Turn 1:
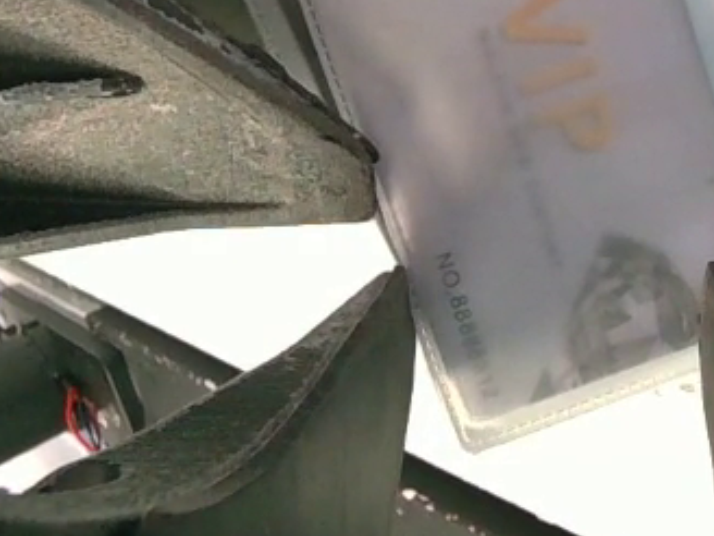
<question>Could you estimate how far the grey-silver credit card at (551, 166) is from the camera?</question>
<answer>about 138 millimeters</answer>
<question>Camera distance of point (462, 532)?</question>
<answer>about 282 millimeters</answer>
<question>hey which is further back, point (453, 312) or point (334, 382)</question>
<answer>point (453, 312)</answer>
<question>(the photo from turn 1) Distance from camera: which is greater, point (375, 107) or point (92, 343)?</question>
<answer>point (92, 343)</answer>
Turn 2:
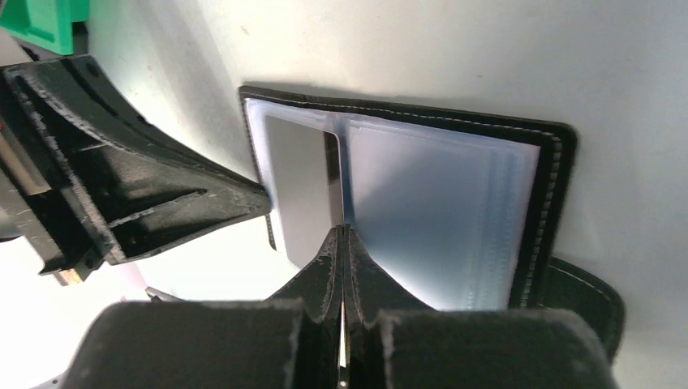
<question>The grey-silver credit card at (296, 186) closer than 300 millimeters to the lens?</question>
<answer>yes</answer>
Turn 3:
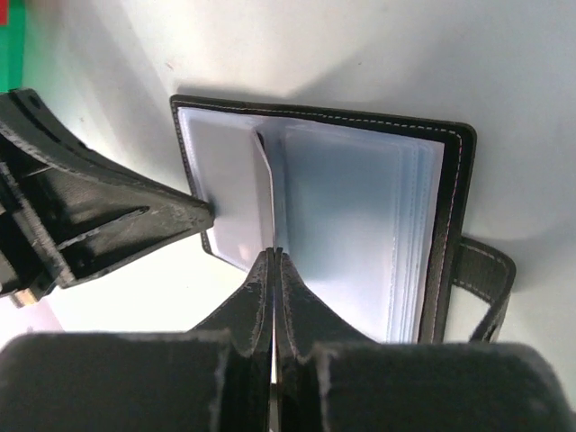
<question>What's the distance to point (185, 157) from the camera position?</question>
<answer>about 220 millimeters</answer>
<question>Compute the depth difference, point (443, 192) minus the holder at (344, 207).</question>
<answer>about -28 millimeters</answer>
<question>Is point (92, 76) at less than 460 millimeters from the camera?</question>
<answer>yes</answer>
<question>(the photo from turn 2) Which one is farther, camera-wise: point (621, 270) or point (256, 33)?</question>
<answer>point (256, 33)</answer>
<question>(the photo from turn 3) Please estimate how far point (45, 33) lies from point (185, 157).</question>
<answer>about 180 millimeters</answer>
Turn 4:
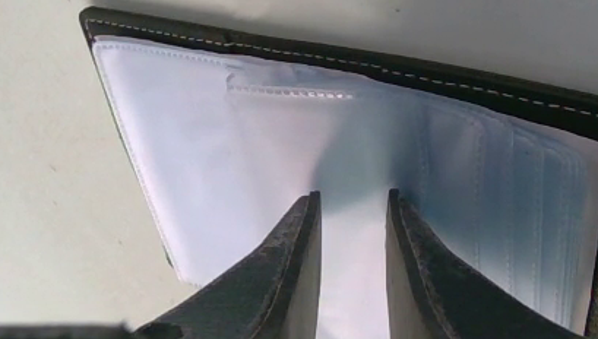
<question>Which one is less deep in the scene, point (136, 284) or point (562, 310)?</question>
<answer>point (562, 310)</answer>
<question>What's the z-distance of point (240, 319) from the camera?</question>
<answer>about 81 millimeters</answer>
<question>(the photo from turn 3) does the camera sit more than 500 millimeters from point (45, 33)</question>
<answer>no</answer>
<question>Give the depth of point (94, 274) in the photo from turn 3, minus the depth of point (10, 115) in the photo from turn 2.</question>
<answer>64 millimeters</answer>
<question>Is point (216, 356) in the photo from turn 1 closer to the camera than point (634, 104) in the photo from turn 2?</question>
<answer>no</answer>
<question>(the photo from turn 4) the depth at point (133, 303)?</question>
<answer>about 306 millimeters</answer>
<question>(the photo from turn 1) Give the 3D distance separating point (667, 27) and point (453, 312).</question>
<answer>about 54 millimeters</answer>
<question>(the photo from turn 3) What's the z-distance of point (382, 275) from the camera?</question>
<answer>about 160 millimeters</answer>
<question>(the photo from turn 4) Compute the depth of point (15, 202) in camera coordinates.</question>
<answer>about 326 millimeters</answer>
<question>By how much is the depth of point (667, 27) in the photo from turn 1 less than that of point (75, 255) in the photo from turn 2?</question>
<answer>32 millimeters</answer>
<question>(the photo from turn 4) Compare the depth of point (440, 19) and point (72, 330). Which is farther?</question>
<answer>point (440, 19)</answer>
